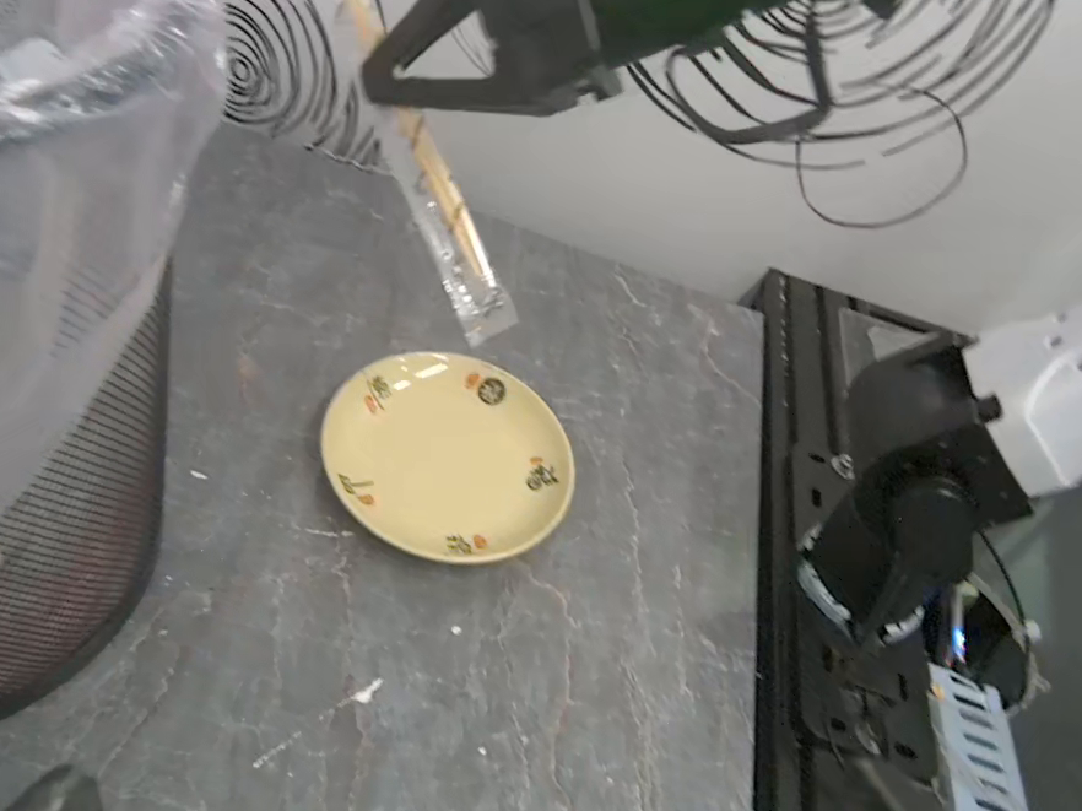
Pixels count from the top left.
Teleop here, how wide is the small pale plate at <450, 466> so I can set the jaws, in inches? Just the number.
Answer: 6
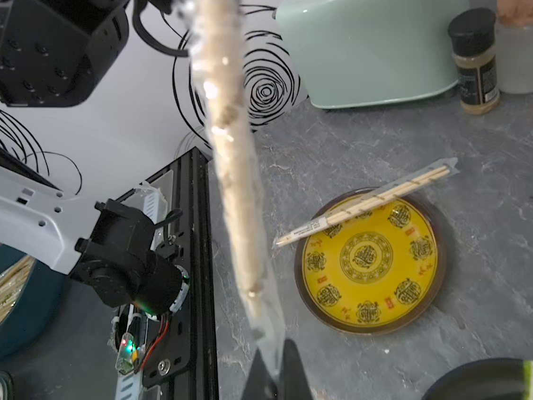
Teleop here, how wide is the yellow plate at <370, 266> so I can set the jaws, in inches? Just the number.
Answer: 6
